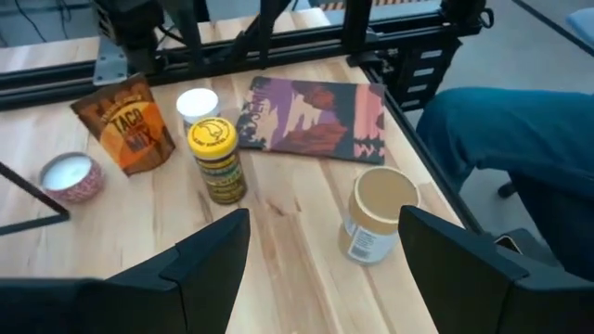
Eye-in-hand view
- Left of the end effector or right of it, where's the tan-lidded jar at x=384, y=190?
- Right!
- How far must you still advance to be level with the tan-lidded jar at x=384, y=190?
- 14.9 centimeters from the fingertips.
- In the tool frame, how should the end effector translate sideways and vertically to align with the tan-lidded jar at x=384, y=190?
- You'd move 6.5 centimeters right and 5.3 centimeters down.
